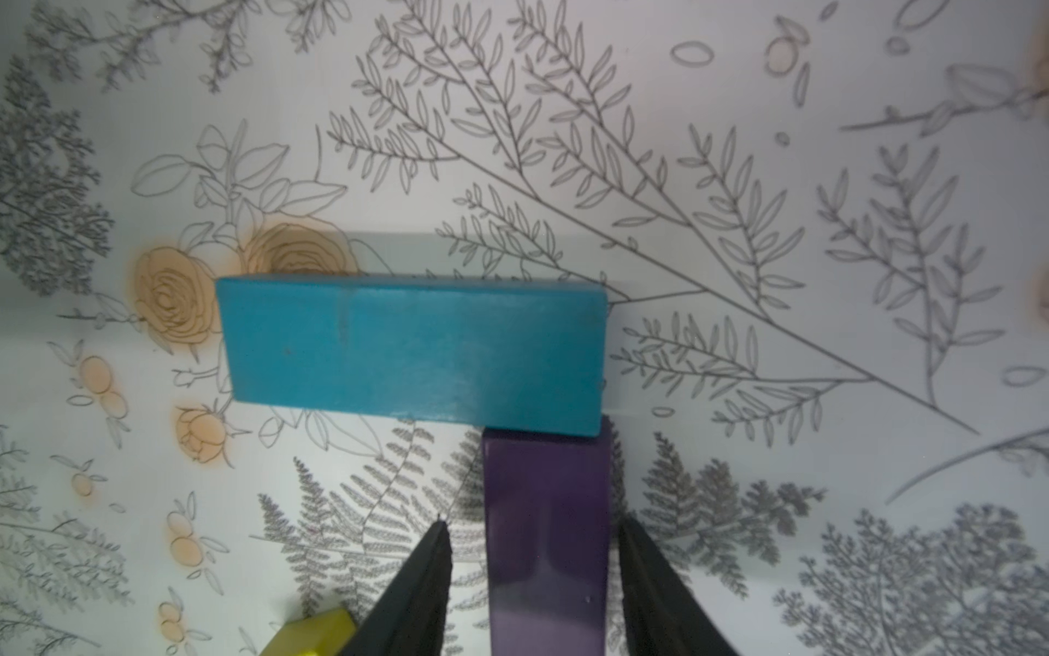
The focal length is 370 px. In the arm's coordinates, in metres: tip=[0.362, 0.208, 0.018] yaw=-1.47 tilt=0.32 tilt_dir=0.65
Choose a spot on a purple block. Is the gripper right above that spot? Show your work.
Purple block: at (547, 500)
Going straight down, the gripper lands at: (531, 540)
Gap right in the image ≈ 0.006 m
Gap up in the image ≈ 0.019 m
Image right, in the arm's axes = (cos(yaw), sin(yaw)) = (cos(-1.47), sin(-1.47)) = (0.101, -0.995)
Image up, in the arm's axes = (-sin(yaw), cos(yaw)) = (0.995, 0.101)
Move = gap right × image right + gap up × image up = 0.006 × (0.101, -0.995) + 0.019 × (0.995, 0.101) = (0.020, -0.004) m
Target = tip + move = (0.362, 0.208) + (0.020, -0.004) = (0.382, 0.204) m
Distance to move = √(0.020² + (-0.004)²) = 0.02040 m
Lined up (within 0.02 m)? 0.02040 ≥ 0.02, so no
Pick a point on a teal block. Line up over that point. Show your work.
Teal block: at (409, 352)
Going straight down, the gripper lands at: (531, 540)
Gap right in the image ≈ -0.025 m
Gap up in the image ≈ 0.048 m
Image right, in the arm's axes = (cos(yaw), sin(yaw)) = (cos(-1.47), sin(-1.47)) = (0.101, -0.995)
Image up, in the arm's axes = (-sin(yaw), cos(yaw)) = (0.995, 0.101)
Move = gap right × image right + gap up × image up = -0.025 × (0.101, -0.995) + 0.048 × (0.995, 0.101) = (0.045, 0.030) m
Target = tip + move = (0.362, 0.208) + (0.045, 0.030) = (0.407, 0.238) m
Distance to move = √(0.045² + 0.030²) = 0.054 m
Lined up before moving (within 0.02 m)? 0.054 ≥ 0.02, so no
